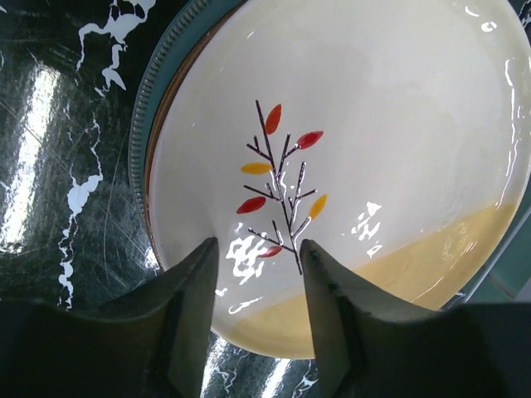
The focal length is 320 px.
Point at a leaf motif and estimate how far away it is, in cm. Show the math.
Location: (274, 119)
Edges: (268, 134), (278, 104)
Apparent size = √((278 − 268)² + (134 − 104)²) = 32 px
Real size ≈ 1.3 cm
Distance from the camera = focal length × real size / apparent size = 320 × 1.3 / 32 = 13.0 cm
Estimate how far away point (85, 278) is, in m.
0.212
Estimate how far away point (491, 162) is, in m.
0.180
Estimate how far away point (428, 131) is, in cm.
16.6
